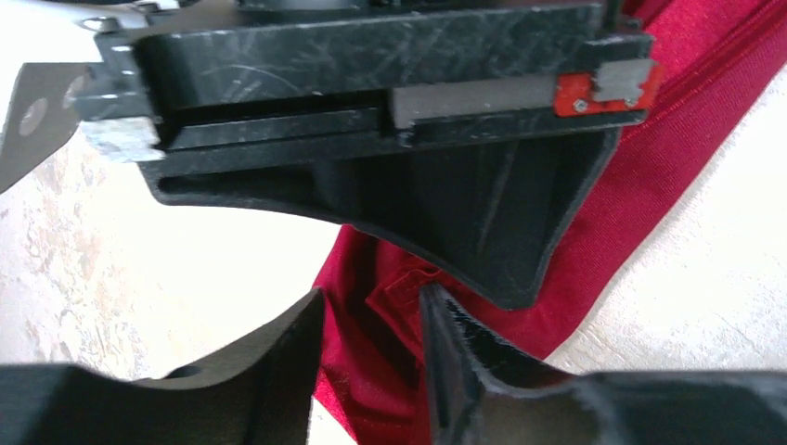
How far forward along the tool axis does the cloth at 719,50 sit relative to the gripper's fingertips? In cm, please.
3.8 centimetres
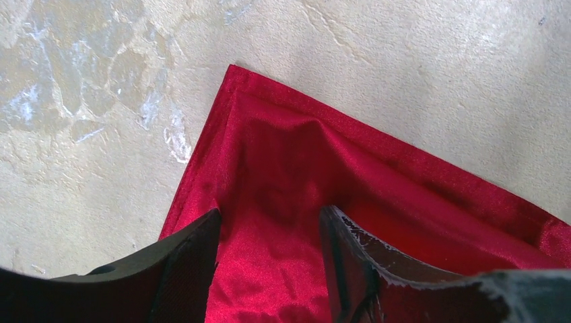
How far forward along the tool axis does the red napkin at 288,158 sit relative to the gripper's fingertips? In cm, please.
1.7 centimetres
